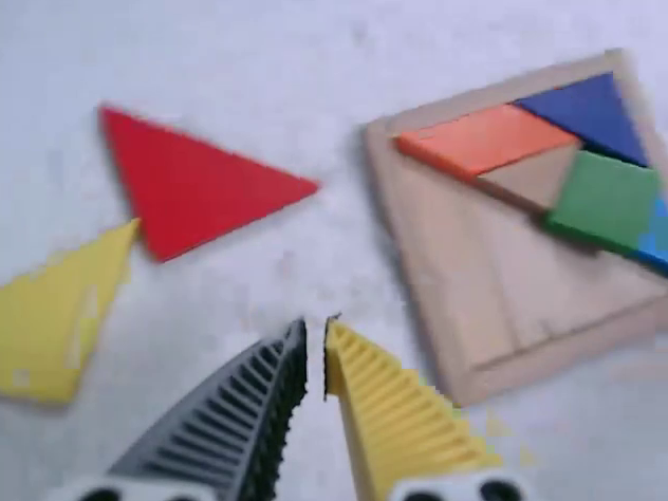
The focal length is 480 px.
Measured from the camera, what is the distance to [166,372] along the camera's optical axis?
0.607 feet

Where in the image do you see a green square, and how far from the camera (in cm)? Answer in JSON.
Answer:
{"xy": [604, 199], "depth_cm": 20.3}

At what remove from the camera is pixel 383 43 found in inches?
8.24

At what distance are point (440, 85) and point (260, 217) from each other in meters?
0.097

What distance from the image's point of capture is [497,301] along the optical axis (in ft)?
0.652

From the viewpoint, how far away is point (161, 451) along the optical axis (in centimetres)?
8.7

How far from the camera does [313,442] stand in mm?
187

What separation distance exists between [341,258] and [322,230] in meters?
0.014

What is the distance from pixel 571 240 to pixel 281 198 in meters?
0.123

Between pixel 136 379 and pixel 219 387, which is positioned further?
pixel 136 379

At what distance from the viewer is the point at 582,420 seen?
201mm

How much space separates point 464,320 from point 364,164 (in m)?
0.077

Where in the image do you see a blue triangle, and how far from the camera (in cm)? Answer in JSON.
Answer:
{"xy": [582, 103], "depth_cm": 21.1}

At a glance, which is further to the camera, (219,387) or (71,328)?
(71,328)

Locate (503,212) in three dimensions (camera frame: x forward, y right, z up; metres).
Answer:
(0.205, 0.072, 0.016)

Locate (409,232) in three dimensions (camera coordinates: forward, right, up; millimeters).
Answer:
(200, 31, 8)

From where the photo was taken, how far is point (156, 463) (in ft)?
0.276

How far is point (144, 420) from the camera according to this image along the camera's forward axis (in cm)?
18.3
